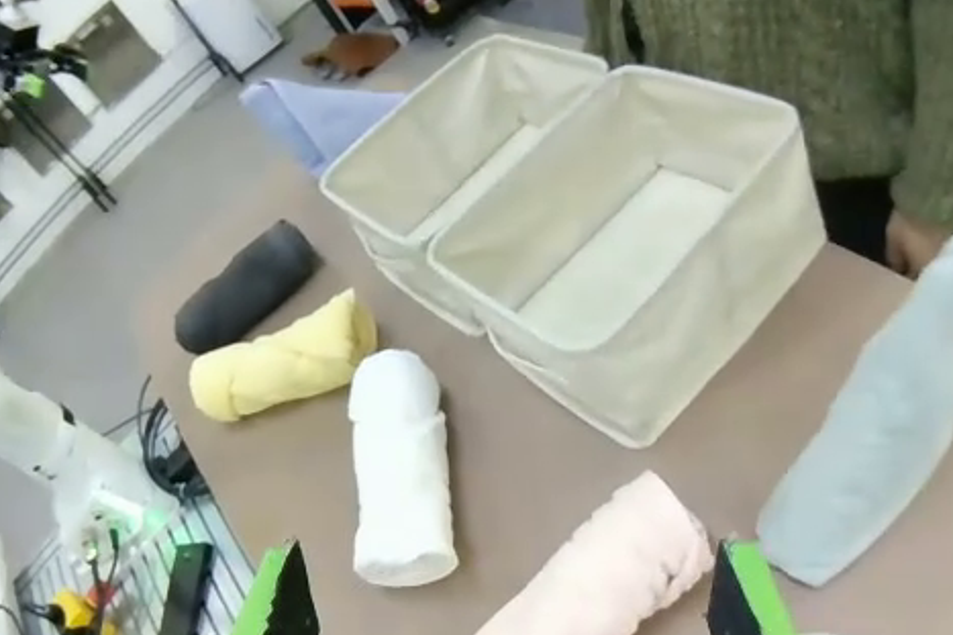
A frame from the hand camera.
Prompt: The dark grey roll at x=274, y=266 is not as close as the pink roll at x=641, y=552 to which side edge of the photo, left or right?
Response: right

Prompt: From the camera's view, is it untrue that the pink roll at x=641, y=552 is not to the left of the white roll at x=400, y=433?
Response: no

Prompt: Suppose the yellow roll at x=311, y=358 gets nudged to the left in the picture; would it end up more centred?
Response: no

